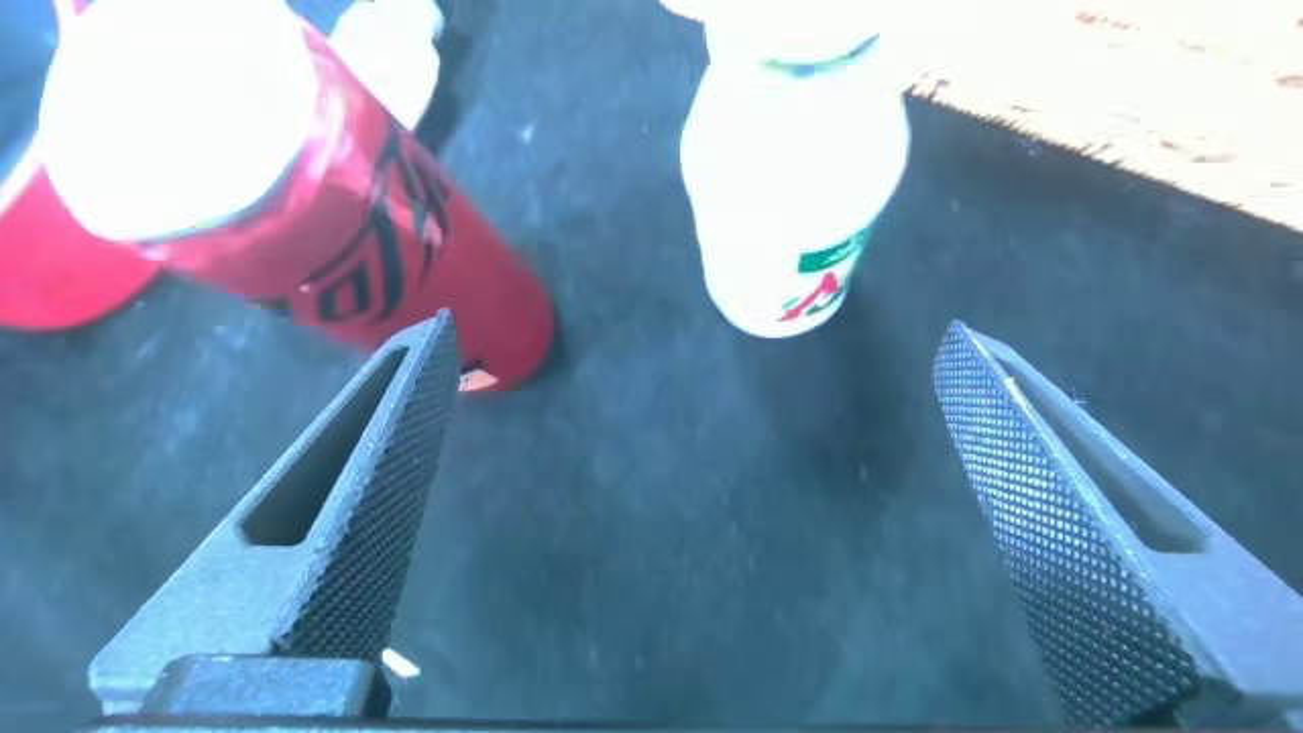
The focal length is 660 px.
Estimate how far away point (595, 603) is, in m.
0.231
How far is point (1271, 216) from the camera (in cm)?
21.9
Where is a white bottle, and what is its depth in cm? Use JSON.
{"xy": [795, 151], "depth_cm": 13.1}
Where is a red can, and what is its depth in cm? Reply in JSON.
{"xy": [363, 247], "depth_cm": 13.7}
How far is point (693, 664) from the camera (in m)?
0.222
